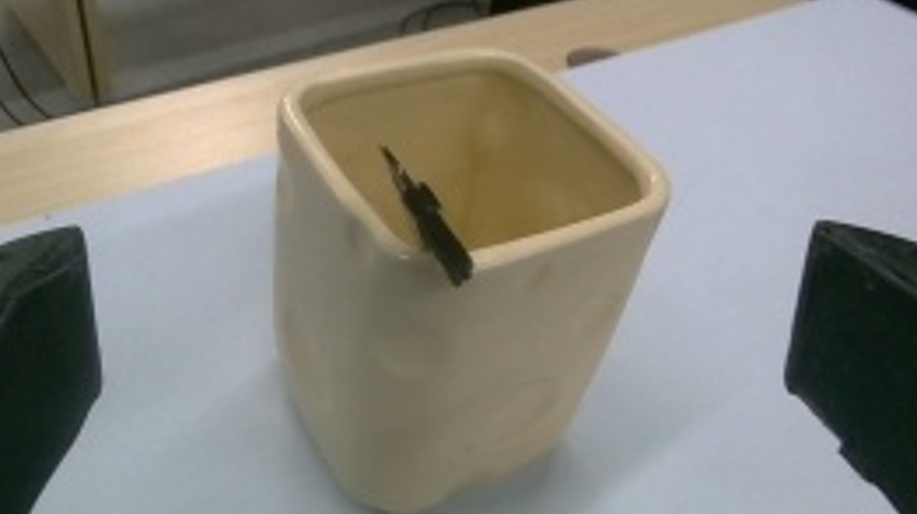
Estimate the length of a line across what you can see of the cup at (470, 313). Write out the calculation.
True span ≈ 12.6 cm
Edge pixels: (470, 54), (470, 484)
Span in the image = 484 - 54 = 430 px
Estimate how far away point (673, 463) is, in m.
0.249
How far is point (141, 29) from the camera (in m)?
1.676
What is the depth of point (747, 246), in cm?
33.7
